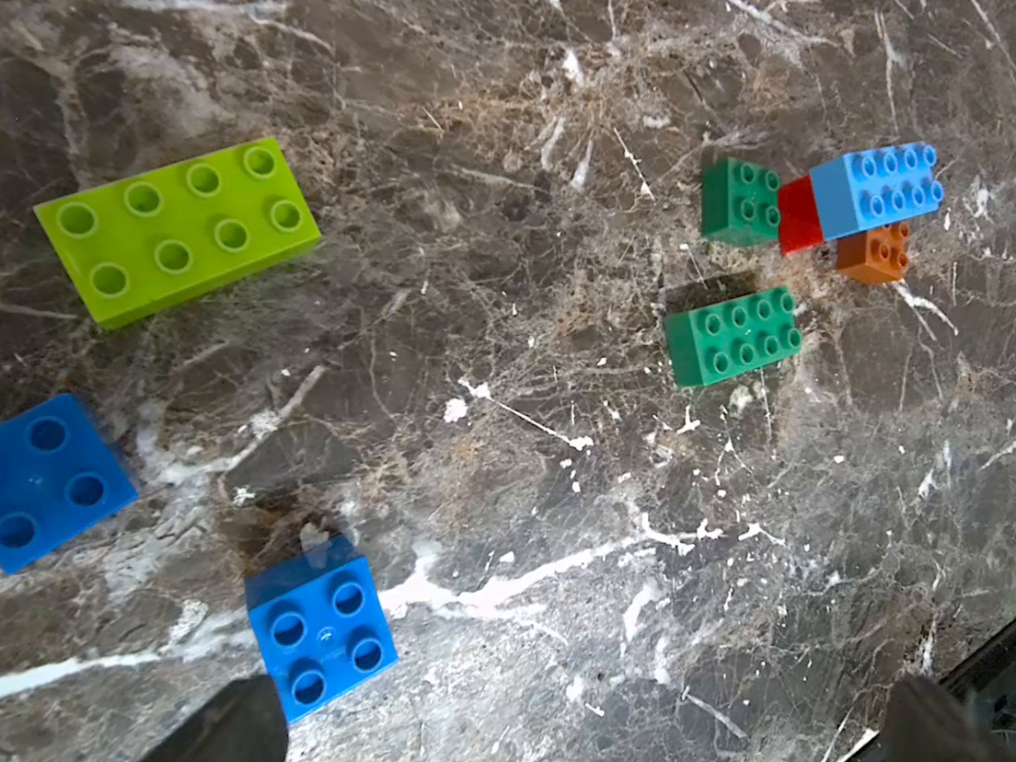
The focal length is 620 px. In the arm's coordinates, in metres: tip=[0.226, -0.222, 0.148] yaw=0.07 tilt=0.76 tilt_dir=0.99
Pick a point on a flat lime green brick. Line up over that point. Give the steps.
Flat lime green brick: pixel (175, 229)
Where the gripper would land: (373, 557)
Gap right in the image ≈ -0.063 m
Gap up in the image ≈ 0.095 m
Image right, in the arm's axes = (cos(yaw), sin(yaw)) = (cos(0.07), sin(0.07)) = (0.998, 0.070)
Image up, in the arm's axes = (-sin(yaw), cos(yaw)) = (-0.070, 0.998)
Move = gap right × image right + gap up × image up = -0.063 × (0.998, 0.070) + 0.095 × (-0.070, 0.998) = (-0.070, 0.090) m
Target = tip + move = (0.226, -0.222) + (-0.070, 0.090) = (0.156, -0.132) m
Distance to move = √((-0.070)² + 0.090²) = 0.114 m
Lined up before moving (within 0.02 m)? 0.114 ≥ 0.02, so no
